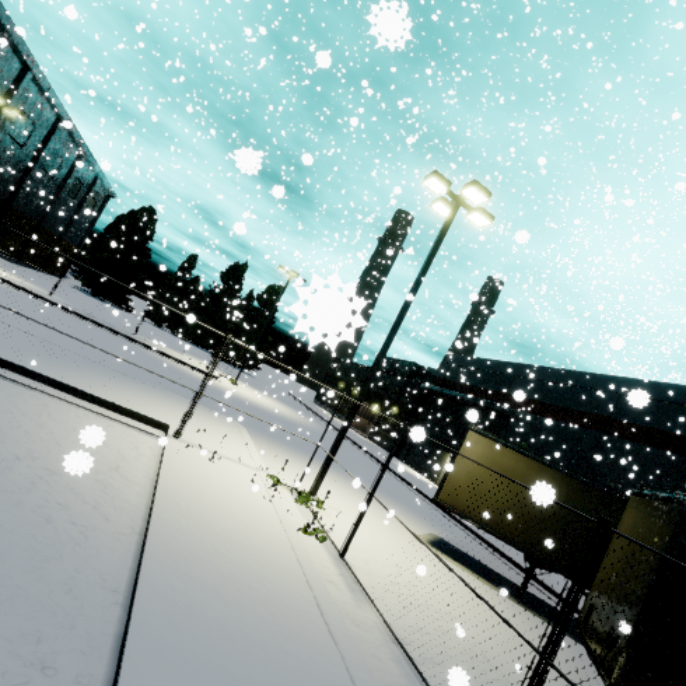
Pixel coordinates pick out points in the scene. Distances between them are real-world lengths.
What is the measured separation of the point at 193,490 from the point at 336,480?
9.75 meters

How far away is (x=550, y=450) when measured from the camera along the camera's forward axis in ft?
87.2

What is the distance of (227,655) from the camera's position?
175 inches

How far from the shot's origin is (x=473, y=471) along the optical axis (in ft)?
45.9

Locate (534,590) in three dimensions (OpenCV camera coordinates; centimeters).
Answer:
(680, 880, 1501)

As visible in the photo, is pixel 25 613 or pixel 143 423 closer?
pixel 25 613

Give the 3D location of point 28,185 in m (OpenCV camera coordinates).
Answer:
(-32.82, -16.37, 50.72)

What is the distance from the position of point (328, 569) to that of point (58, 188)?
2530 inches

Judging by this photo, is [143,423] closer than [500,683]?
No

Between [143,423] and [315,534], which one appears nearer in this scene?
[315,534]

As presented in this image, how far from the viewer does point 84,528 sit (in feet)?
19.5

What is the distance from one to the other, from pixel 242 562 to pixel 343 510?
7380 millimetres

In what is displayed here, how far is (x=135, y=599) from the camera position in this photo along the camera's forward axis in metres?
4.70

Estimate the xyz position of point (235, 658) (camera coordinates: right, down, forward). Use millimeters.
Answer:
(-1071, 3200, 4458)

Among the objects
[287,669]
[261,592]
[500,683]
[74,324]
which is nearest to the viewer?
[287,669]

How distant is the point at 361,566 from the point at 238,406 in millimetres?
17188

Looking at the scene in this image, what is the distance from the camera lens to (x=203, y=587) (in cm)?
548

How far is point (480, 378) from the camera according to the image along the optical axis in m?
36.3

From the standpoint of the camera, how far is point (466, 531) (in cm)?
1996

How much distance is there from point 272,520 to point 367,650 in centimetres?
349

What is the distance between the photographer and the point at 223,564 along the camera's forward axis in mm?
6275

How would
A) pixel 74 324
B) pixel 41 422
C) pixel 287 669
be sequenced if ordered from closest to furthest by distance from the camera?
pixel 287 669 → pixel 41 422 → pixel 74 324

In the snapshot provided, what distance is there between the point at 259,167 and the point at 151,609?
4.47 meters
